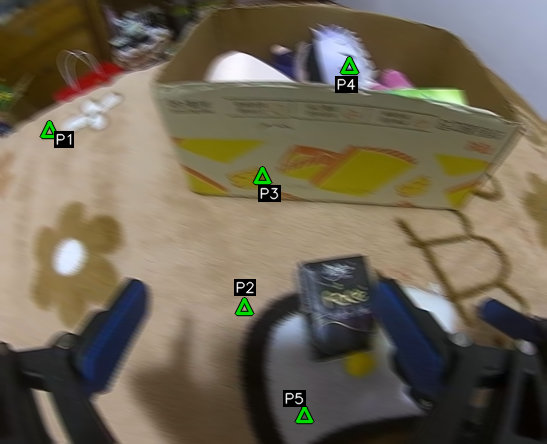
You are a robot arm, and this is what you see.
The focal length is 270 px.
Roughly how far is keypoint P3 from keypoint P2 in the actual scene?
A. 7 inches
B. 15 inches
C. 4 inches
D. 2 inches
C
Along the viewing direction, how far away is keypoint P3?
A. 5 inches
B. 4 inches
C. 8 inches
C
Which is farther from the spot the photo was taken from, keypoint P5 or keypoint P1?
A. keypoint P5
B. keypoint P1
B
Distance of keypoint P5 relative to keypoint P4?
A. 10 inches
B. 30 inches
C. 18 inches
A
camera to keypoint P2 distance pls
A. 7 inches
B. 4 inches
A
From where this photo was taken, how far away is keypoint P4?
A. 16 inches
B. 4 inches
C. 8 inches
C
